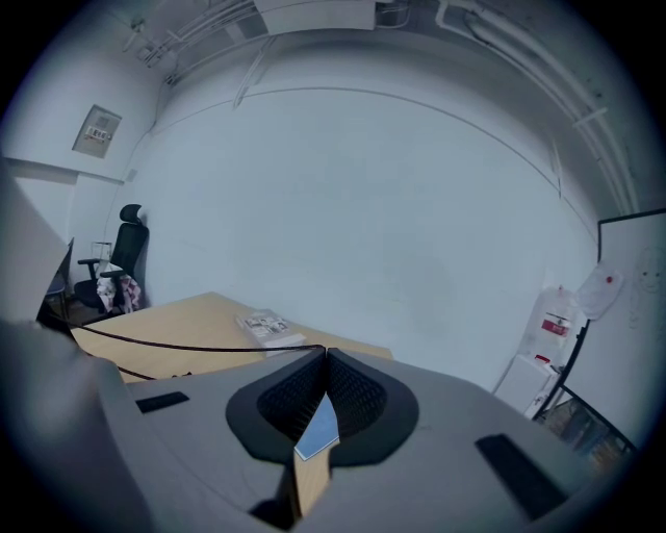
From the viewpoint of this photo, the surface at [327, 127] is 26.0 inches away.
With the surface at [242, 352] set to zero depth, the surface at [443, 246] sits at 8.2 inches.
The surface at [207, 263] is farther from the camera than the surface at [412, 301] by 5.7 inches.
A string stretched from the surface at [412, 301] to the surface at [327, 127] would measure 38.2 inches.
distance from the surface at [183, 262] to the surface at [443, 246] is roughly 59.6 inches
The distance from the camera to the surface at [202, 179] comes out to 30.4 inches.
